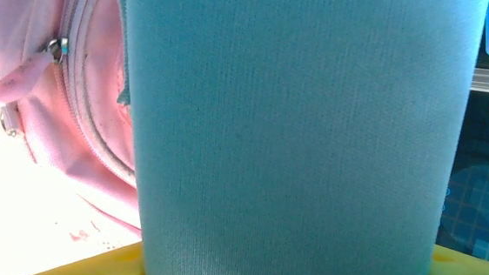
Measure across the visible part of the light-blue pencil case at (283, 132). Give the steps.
Real size ≈ 5.9 cm
Edges: (134, 132), (459, 132)
Apparent size = 459 − 134 = 325 px
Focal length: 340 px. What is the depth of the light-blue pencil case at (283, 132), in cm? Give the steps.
Depth = focal length × real size / apparent size = 340 × 5.9 / 325 = 6.2 cm
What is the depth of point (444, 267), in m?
0.071
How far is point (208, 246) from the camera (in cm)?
6.3
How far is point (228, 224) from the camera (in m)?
0.062
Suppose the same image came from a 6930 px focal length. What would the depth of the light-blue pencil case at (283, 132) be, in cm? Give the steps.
Depth = focal length × real size / apparent size = 6930 × 5.9 / 325 = 125.8 cm
